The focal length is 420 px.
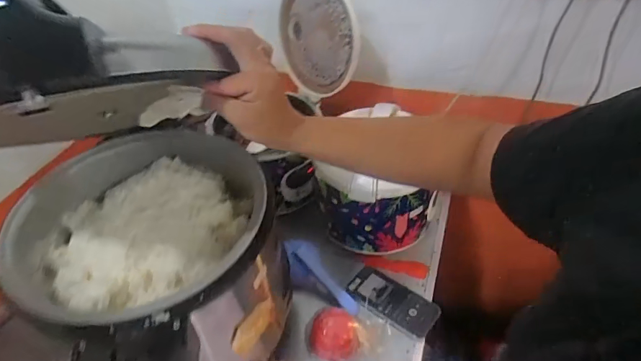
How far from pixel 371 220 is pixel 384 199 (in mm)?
63

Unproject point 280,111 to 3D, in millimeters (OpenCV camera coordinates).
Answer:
(-44, -75, 460)

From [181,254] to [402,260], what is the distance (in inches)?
18.74

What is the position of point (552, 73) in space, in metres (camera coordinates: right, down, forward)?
(0.482, -0.221, 0.898)

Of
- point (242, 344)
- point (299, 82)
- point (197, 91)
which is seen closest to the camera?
point (197, 91)

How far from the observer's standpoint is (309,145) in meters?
0.488

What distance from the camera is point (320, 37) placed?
941 millimetres

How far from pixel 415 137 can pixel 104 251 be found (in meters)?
0.450

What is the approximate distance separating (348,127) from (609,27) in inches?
25.30

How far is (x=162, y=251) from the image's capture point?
1.887 ft

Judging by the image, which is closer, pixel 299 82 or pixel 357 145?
pixel 357 145

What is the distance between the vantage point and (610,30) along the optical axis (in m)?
0.820

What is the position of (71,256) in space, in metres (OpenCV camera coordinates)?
(-0.349, 0.107, 0.577)

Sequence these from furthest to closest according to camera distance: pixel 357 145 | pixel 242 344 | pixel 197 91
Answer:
pixel 242 344 > pixel 357 145 > pixel 197 91

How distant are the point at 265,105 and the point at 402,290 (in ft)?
1.711

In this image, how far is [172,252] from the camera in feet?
1.874

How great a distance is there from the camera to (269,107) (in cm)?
45.1

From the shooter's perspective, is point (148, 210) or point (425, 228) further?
point (425, 228)

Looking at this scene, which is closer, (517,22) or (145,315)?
(145,315)

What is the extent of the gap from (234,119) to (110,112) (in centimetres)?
18.7

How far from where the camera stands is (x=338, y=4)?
83.7cm

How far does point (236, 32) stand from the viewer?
0.447 meters

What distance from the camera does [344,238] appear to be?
2.879ft
